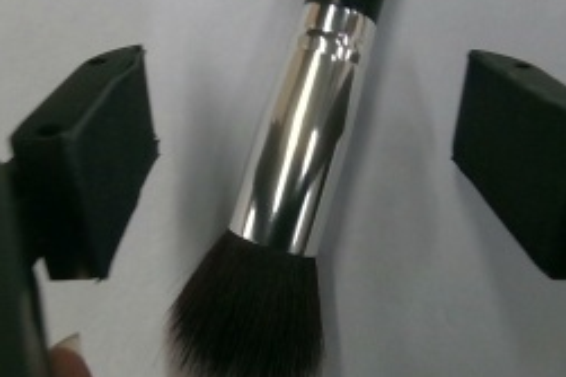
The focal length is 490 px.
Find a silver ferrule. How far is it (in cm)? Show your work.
Pixel: (292, 172)
Opposite edges: (272, 246), (337, 8)
Apparent size = sqrt((337 - 272)^2 + (246 - 8)^2) = 247 px
Physical size ≈ 5.1 cm
Depth = focal length * physical size / apparent size = 490 * 5.1 / 247 = 10.1 cm
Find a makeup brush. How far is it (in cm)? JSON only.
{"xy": [246, 337], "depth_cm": 9.1}
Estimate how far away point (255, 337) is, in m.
0.091
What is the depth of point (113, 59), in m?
0.094
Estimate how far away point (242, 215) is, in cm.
10.1
